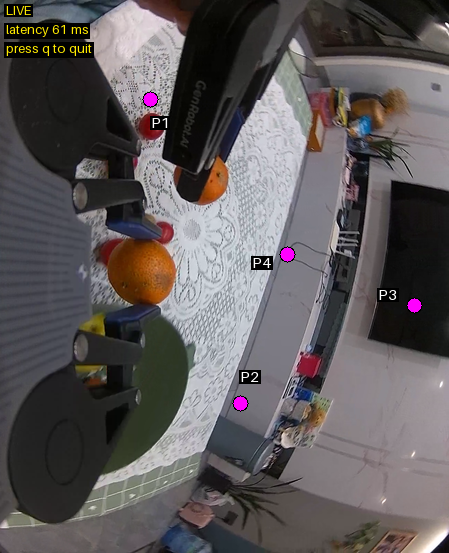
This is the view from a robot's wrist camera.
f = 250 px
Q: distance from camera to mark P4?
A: The camera is 1.69 metres from mark P4.
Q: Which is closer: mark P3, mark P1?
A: Mark P1, I think.
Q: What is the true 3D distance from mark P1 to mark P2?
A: Around 1.67 metres.
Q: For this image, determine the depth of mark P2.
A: The depth is 1.52 metres.
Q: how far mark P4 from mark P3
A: About 0.94 metres, straight-line.
